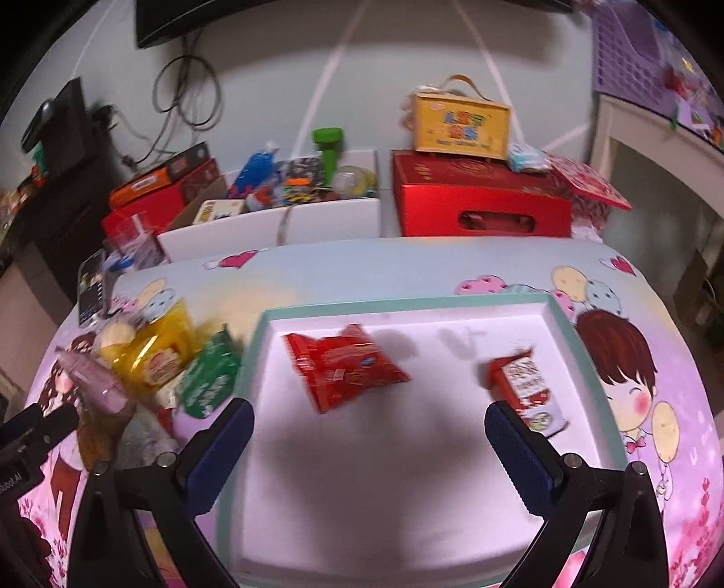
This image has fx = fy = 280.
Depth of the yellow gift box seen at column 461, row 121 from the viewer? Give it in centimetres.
It's 43.6 cm away.

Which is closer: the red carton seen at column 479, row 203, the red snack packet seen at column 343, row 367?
the red snack packet

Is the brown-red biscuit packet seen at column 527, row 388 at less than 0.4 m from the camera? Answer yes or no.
yes

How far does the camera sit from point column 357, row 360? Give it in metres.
It's roughly 0.196 m from the lens.

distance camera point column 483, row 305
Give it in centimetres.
25.3 cm or so.

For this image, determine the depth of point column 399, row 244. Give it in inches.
Depth: 14.4 in.

